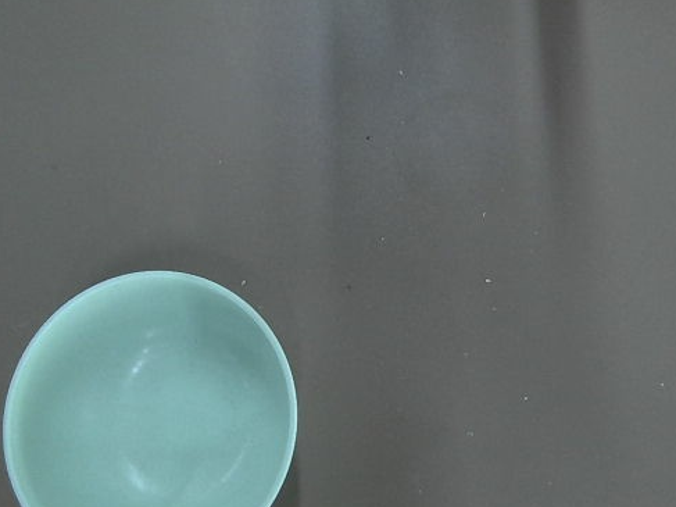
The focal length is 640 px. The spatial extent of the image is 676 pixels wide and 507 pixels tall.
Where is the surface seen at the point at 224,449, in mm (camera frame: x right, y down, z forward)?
(-59, 102, 330)

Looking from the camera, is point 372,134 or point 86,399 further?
point 372,134

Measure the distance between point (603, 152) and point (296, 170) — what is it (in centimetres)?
17.1

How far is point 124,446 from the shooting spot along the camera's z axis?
0.331 m

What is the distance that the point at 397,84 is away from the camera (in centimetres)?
37.5

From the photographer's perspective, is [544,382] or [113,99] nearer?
[544,382]

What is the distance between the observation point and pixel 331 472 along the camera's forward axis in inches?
12.99

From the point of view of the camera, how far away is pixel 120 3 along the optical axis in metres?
0.401

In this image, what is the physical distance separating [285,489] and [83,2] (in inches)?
12.40

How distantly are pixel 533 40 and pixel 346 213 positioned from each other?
0.148 meters

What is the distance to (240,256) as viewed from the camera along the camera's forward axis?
0.360 metres

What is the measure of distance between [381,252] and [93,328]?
0.154 metres

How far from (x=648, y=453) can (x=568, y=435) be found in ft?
0.133

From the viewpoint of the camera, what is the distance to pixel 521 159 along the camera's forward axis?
1.180ft

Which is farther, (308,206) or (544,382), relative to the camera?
(308,206)

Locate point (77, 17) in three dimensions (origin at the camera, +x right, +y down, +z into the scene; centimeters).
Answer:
(-16.0, -14.5, 40.1)

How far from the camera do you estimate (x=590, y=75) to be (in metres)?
0.367

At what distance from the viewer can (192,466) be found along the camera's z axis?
0.330 m

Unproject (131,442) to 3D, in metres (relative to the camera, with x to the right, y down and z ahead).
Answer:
(-0.108, 0.098, 0.332)

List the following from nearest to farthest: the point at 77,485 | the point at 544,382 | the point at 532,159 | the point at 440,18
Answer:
the point at 77,485 → the point at 544,382 → the point at 532,159 → the point at 440,18

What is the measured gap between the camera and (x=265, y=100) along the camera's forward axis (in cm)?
37.9

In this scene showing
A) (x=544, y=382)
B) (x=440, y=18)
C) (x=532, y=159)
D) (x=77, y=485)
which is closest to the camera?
(x=77, y=485)

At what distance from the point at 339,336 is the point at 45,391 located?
0.149 metres
